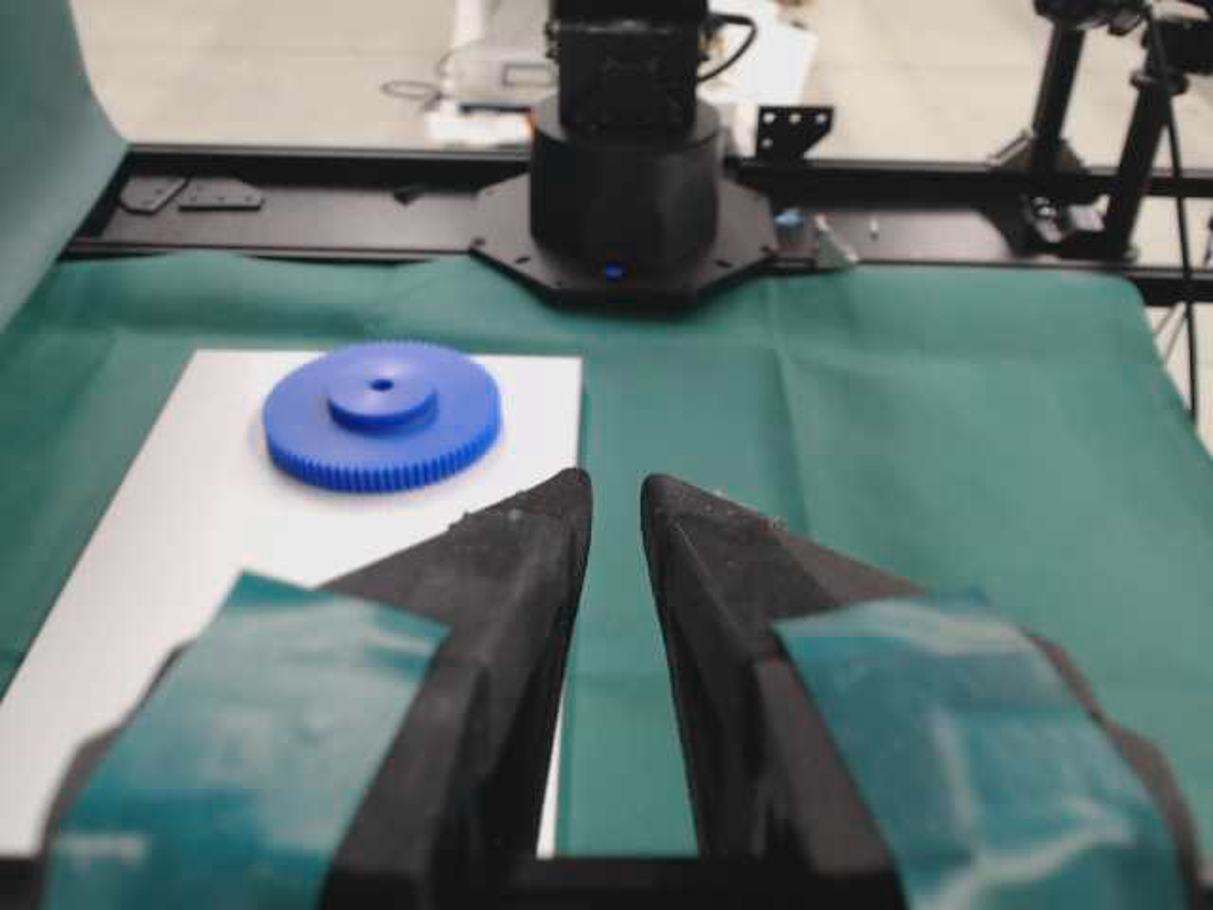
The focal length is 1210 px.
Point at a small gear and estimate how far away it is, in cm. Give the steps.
Pixel: (376, 418)
Edge pixels: (264, 418), (499, 418)
Apparent size = 499 - 264 = 235 px
Actual size ≈ 9.5 cm
Depth = focal length × actual size / apparent size = 1210 × 9.5 / 235 = 48.9 cm
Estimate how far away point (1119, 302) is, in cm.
63.1
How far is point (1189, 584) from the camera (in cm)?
45.0
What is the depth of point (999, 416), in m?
0.543
